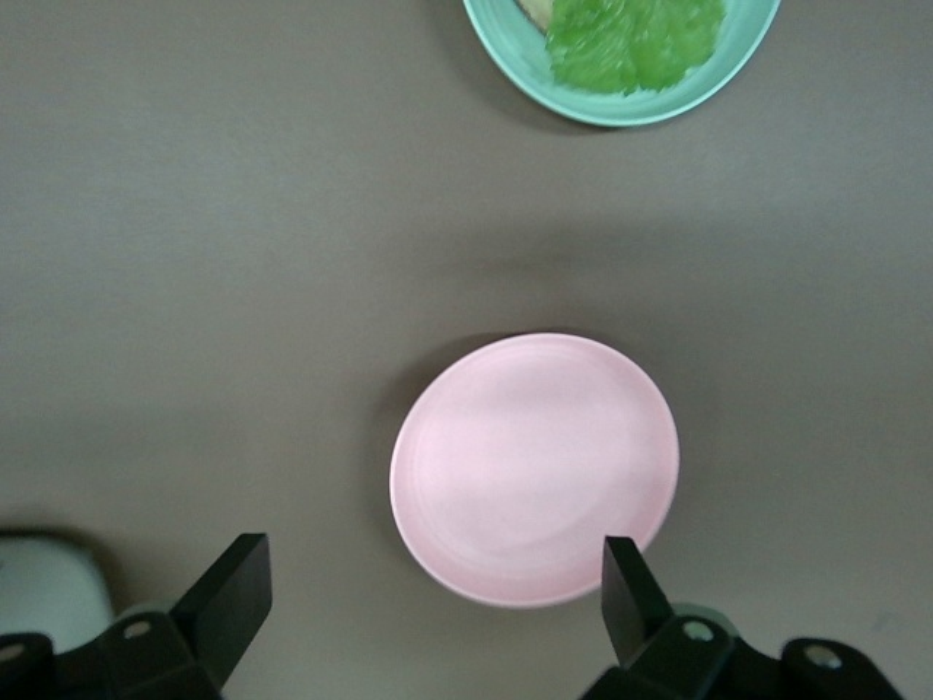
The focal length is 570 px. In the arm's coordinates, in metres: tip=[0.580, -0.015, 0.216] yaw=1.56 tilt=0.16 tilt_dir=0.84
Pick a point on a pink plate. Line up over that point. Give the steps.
Pink plate: pixel (535, 451)
Where the gripper would land: (415, 386)
Error right in the picture ~ 0.083 m
Error up in the picture ~ -0.051 m
Picture right, in the arm's axes = (cos(yaw), sin(yaw)) = (cos(1.56), sin(1.56)) = (0.011, 1.000)
Picture up, in the arm's axes = (-sin(yaw), cos(yaw)) = (-1.000, 0.011)
Move = error right * picture right + error up * picture up = 0.083 * (0.011, 1.000) + (-0.051) * (-1.000, 0.011) = (0.052, 0.082) m
Goal = tip + move = (0.580, -0.015) + (0.052, 0.082) = (0.632, 0.067) m
Length of the move = sqrt(0.052**2 + 0.082**2) = 0.097 m
Lined up to begin with (within 0.02 m)? 0.097 >= 0.02, so no
